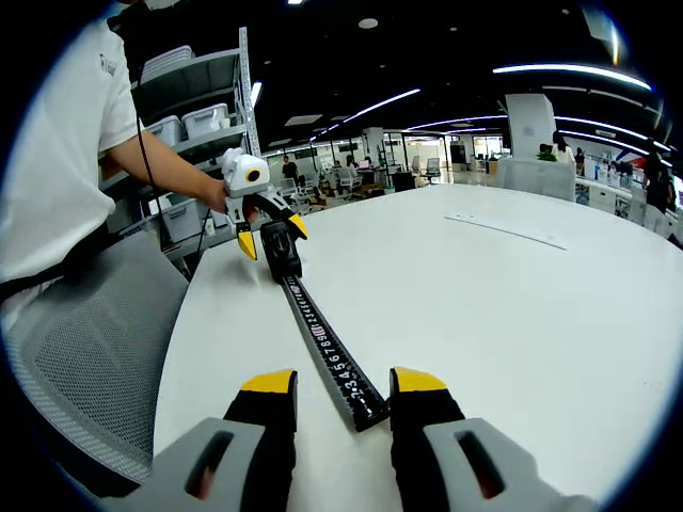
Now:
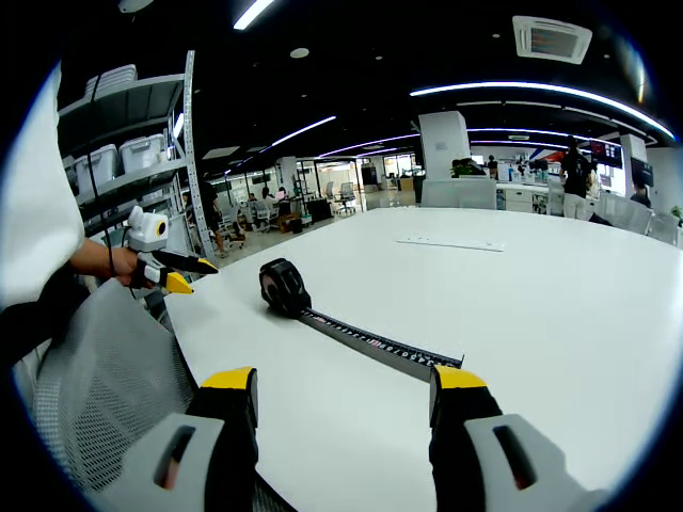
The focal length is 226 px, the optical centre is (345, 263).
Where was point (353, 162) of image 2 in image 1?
[442, 138]
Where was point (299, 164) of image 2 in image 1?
[386, 136]
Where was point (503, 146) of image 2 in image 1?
[590, 141]
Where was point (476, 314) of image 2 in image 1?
[483, 333]
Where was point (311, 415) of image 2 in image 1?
[216, 381]
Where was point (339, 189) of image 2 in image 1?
[426, 164]
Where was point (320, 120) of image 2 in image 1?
[405, 91]
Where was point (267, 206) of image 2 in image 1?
[350, 174]
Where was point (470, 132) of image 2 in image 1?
[557, 120]
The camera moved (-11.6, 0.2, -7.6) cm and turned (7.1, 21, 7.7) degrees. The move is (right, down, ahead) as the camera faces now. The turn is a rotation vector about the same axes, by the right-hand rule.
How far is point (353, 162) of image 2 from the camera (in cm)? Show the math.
Same point in image 1: (442, 138)
Lens distortion: too large to triangulate
Depth ~ 505.8 cm
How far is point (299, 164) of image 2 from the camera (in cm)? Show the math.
Same point in image 1: (386, 136)
Lens distortion: too large to triangulate
Depth ~ 525.5 cm
